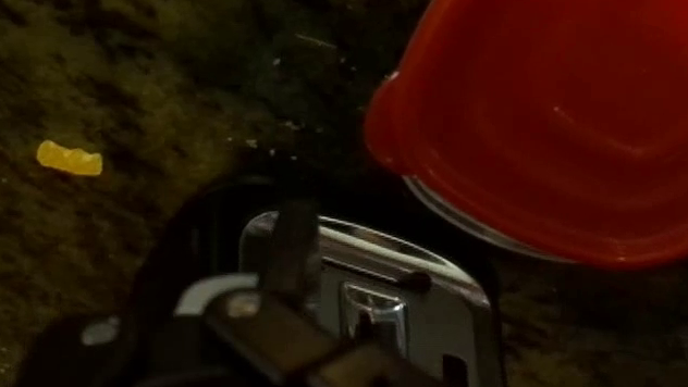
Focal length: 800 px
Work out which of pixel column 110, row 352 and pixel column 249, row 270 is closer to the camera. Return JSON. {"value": "pixel column 110, row 352"}
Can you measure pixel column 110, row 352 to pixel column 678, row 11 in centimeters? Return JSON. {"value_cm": 22.2}
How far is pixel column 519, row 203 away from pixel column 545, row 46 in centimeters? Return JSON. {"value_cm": 6.3}
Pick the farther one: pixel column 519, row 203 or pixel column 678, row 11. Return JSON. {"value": "pixel column 519, row 203"}
